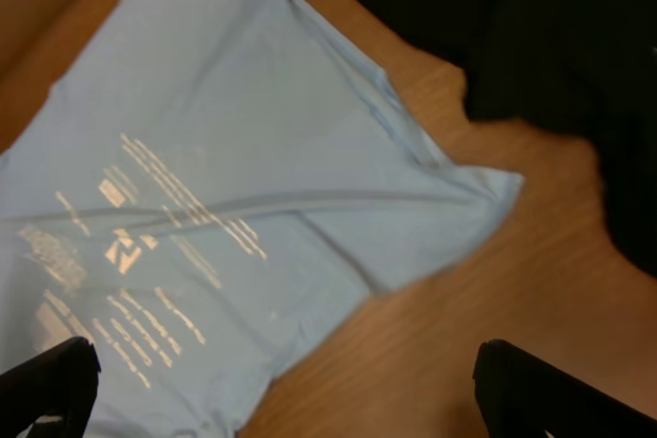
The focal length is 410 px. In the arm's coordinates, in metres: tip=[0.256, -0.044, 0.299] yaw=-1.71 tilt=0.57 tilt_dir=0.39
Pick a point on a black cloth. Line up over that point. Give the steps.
Black cloth: pixel (570, 55)
Spot straight below the gripper: (387, 266)
Gap right in the picture ≈ 0.151 m
Gap up in the picture ≈ 0.180 m
Picture right, in the arm's axes = (cos(yaw), sin(yaw)) = (cos(-1.71), sin(-1.71)) = (-0.139, -0.990)
Picture up, in the arm's axes = (-sin(yaw), cos(yaw)) = (0.990, -0.139)
Move = gap right × picture right + gap up × picture up = 0.151 × (-0.139, -0.990) + 0.180 × (0.990, -0.139) = (0.157, -0.175) m
Target = tip + move = (0.256, -0.044) + (0.157, -0.175) = (0.413, -0.219) m
Distance to move = √(0.157² + (-0.175)²) = 0.235 m
Lined up already (within 0.02 m)? 0.235 ≥ 0.02, so no
